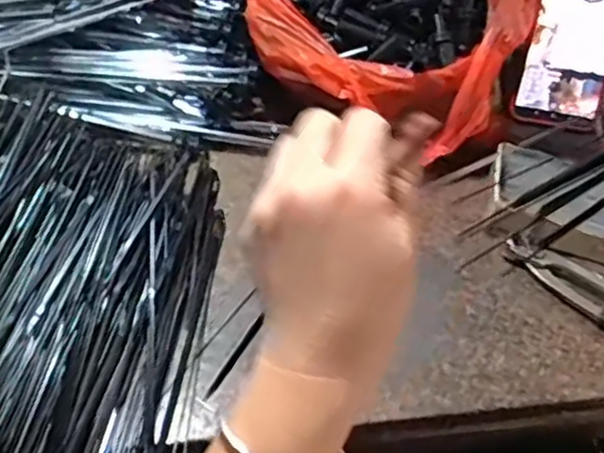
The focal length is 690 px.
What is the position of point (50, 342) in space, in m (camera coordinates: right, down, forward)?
(-0.170, 0.078, 0.463)

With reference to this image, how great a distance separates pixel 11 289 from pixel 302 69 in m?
0.29

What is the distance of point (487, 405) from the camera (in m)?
0.50

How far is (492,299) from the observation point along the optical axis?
566 millimetres

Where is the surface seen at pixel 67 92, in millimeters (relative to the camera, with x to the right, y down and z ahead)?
(-213, -121, 613)

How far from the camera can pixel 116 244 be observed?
50.5cm

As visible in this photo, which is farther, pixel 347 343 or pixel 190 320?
pixel 190 320

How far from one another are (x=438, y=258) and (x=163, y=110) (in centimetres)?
28.1

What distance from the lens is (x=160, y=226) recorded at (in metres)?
0.53

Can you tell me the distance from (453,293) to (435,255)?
3.8 centimetres

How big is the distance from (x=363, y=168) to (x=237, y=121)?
15.56 inches

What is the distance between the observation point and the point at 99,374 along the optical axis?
1.525 ft

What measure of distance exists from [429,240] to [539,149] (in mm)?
141

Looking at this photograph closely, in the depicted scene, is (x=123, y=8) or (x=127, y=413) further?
(x=123, y=8)

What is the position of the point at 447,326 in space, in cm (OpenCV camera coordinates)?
(11.4, 7.8, 54.6)

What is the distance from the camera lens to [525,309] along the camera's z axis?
0.56 metres

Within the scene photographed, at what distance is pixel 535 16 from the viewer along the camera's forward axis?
0.59 meters

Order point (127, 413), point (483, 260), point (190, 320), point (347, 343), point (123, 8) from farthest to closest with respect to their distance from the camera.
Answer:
1. point (123, 8)
2. point (483, 260)
3. point (190, 320)
4. point (127, 413)
5. point (347, 343)

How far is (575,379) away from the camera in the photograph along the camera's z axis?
525 millimetres

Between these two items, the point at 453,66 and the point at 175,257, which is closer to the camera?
the point at 175,257

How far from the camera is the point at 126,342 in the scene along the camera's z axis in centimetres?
48.6

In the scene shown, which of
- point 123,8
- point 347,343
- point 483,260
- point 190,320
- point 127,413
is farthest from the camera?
point 123,8

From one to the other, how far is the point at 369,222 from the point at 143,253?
28.9 centimetres
